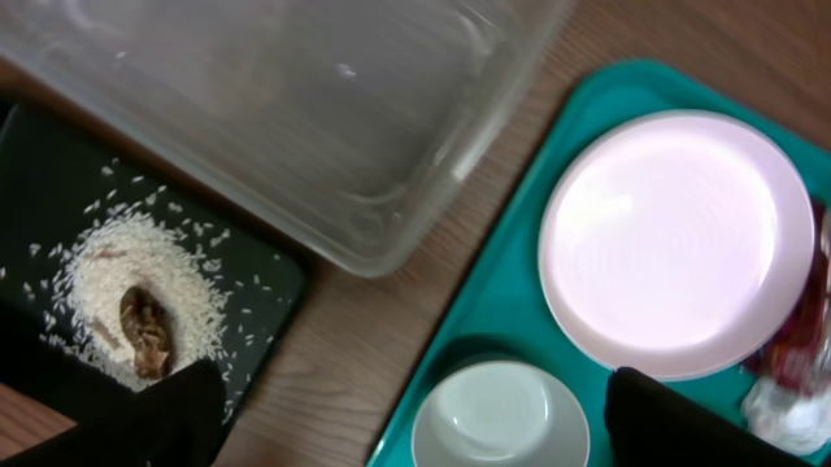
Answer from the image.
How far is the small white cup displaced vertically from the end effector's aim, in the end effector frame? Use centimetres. down: 19.8 cm
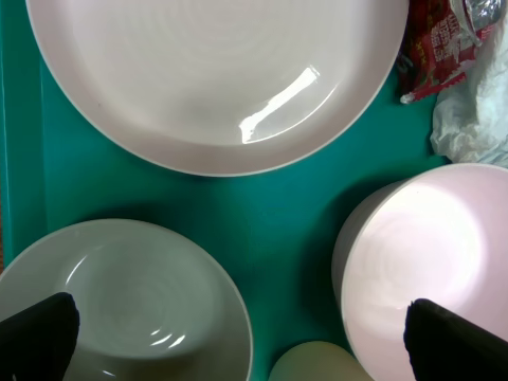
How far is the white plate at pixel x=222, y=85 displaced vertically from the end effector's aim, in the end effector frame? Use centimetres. up: 4.2 cm
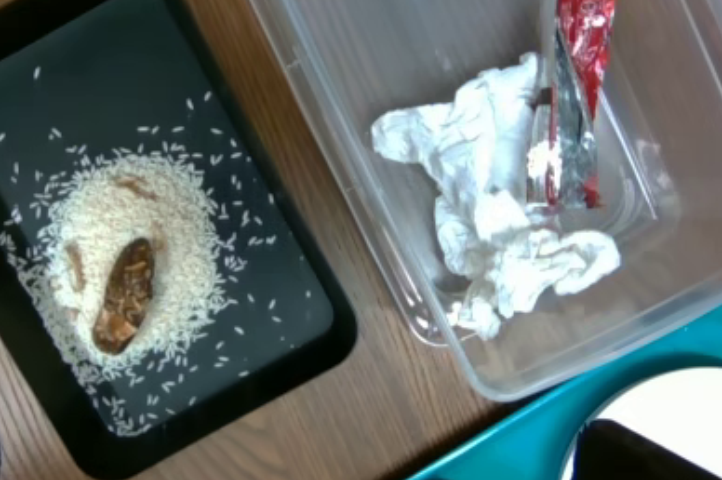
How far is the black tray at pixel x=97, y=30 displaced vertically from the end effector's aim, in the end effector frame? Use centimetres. up: 1.9 cm
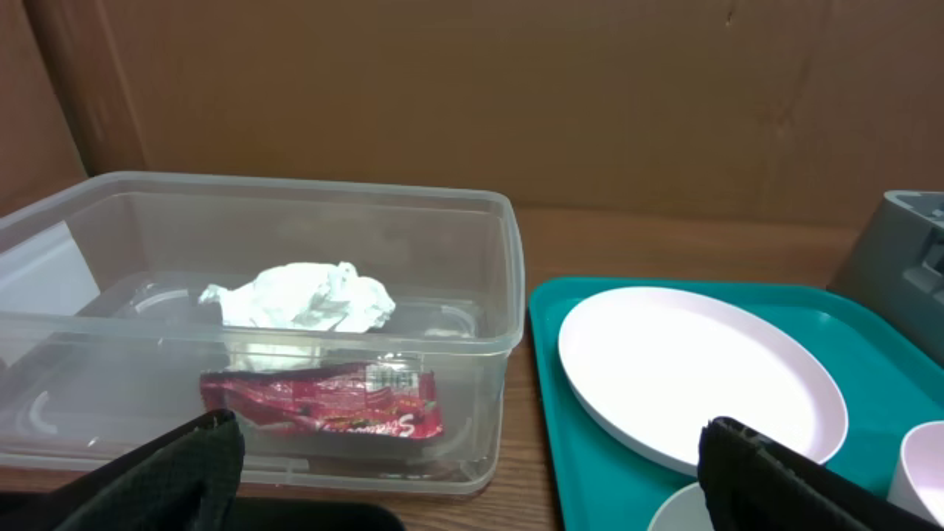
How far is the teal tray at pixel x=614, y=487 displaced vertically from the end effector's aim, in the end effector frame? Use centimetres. down: 15.9 cm
